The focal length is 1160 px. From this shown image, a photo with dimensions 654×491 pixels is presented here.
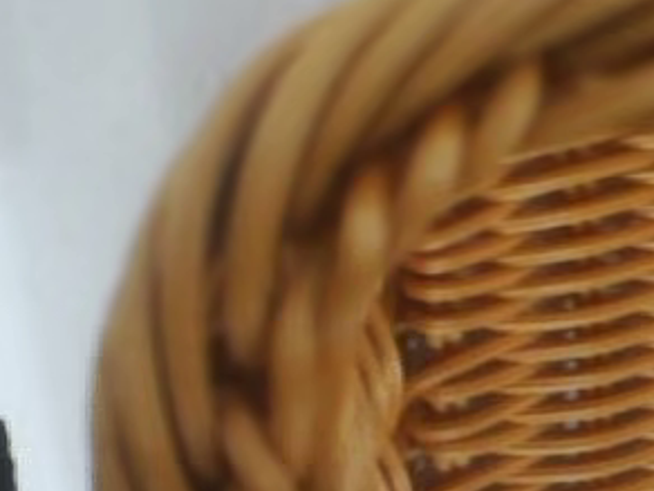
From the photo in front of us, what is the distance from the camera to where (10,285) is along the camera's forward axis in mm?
175

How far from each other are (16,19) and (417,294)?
66 mm

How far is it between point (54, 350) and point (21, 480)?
0.02 metres

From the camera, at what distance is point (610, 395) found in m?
0.17

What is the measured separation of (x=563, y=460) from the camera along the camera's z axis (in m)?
0.18

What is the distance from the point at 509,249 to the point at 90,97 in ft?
0.21

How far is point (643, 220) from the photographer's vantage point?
165mm

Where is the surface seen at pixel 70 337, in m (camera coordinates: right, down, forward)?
(-0.038, 0.014, 0.178)

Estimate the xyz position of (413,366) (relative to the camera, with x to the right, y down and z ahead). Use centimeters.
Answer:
(1.2, 1.7, 16.5)

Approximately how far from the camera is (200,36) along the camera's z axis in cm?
16.8

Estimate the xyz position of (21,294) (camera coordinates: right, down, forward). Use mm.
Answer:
(-44, 7, 175)

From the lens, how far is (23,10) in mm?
163

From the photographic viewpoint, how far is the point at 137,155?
0.17 m

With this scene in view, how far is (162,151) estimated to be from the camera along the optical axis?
0.17 meters

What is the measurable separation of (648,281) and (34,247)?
90 mm

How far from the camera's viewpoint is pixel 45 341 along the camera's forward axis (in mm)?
178

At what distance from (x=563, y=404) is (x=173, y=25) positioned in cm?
7.9

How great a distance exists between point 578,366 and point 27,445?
85 millimetres
